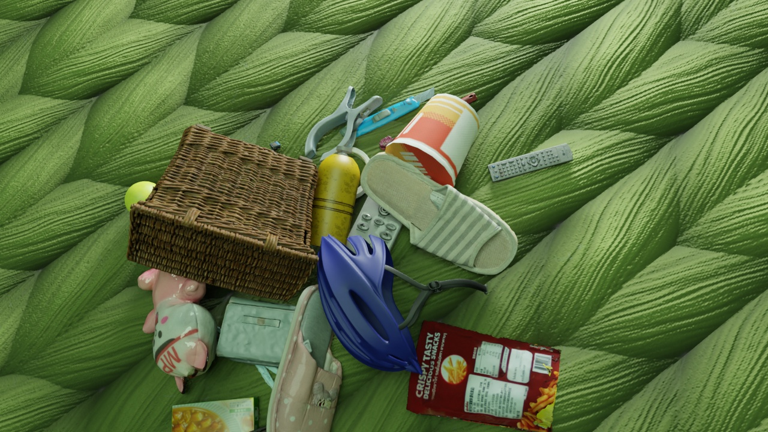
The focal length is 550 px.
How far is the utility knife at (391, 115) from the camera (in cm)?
97.2
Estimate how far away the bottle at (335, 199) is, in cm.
88.6
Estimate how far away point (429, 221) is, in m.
0.824
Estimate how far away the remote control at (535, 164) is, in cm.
90.7
